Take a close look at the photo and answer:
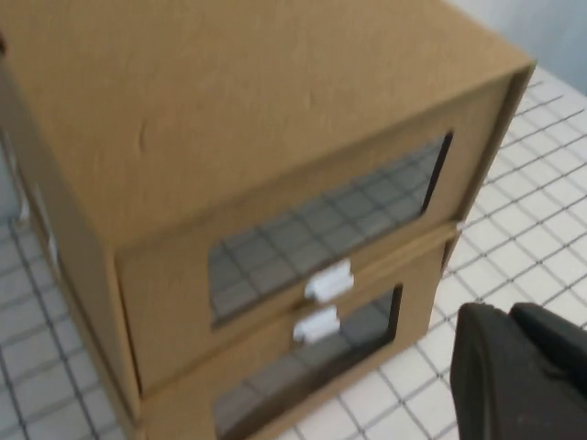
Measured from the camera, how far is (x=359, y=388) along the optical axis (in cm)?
49.6

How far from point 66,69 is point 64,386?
0.957 ft

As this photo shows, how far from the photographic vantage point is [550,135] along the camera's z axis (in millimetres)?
759

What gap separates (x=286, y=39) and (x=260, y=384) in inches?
9.43

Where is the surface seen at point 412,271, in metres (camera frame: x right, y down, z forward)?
(0.095, 0.034, 0.425)

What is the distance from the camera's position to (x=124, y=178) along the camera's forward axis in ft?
0.84

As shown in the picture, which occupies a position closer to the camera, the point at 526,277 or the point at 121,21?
the point at 121,21

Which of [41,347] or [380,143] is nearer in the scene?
[380,143]

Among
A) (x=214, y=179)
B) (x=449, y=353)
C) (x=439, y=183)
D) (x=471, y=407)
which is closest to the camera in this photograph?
(x=471, y=407)

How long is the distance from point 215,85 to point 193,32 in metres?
0.05

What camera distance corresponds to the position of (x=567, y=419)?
72 millimetres

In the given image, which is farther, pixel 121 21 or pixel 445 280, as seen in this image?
pixel 445 280

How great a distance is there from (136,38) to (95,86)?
1.93 inches

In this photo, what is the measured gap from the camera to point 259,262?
320mm

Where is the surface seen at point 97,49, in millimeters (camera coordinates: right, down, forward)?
(-108, -102, 319)

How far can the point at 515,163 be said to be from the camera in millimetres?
716

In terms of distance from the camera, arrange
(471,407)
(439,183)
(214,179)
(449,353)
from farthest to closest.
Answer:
(449,353)
(439,183)
(214,179)
(471,407)

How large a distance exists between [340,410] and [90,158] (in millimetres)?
322

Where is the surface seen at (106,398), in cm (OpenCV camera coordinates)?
(-15.4, 14.5, 47.6)

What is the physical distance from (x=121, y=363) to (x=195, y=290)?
0.193 feet

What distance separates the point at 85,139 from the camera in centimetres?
27.2

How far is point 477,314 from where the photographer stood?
4.17 inches

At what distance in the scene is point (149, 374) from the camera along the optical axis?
31.4 cm
